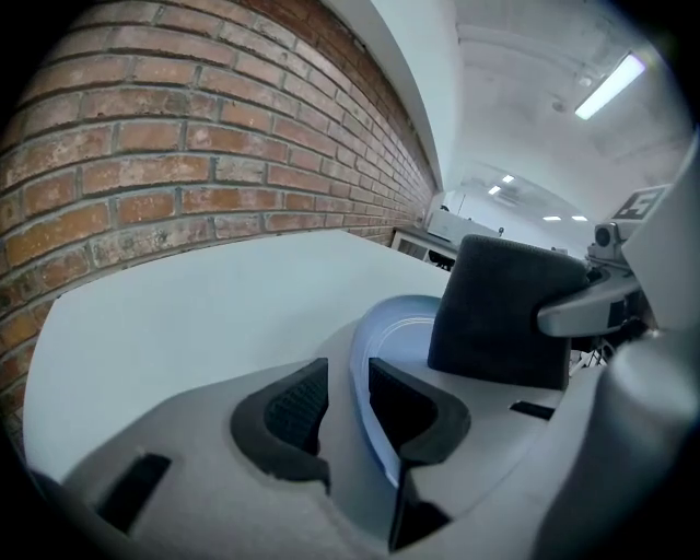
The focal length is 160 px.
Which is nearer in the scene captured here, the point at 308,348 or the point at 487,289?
the point at 487,289

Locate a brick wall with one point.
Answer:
[163, 142]

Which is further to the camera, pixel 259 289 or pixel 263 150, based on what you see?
pixel 263 150

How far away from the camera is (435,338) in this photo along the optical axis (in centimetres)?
13.1

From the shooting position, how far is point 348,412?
0.12 meters

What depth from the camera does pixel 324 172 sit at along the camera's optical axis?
46.2 cm

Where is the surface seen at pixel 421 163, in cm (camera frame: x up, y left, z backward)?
(103.5, -63.9, -123.6)

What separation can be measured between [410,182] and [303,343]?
145.1 cm

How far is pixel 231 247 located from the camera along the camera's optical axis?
1.003ft

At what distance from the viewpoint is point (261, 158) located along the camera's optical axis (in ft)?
0.96

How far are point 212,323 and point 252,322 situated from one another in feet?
0.14

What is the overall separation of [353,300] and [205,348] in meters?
0.19

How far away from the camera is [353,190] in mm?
631

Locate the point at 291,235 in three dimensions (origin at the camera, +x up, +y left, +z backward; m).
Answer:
(0.125, 0.167, -0.452)

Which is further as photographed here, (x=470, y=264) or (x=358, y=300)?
(x=358, y=300)

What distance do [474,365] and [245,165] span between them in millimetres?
484

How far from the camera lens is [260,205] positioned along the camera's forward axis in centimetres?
34.8

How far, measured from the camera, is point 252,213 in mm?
339
